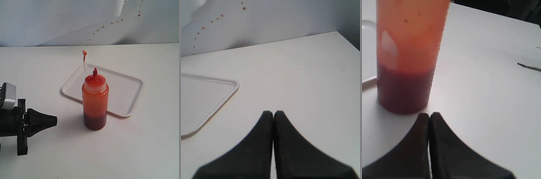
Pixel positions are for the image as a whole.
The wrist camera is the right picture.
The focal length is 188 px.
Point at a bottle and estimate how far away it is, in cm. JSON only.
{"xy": [406, 53], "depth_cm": 17.8}
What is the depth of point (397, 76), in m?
0.195
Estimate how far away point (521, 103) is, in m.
0.293
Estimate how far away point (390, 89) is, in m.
0.209
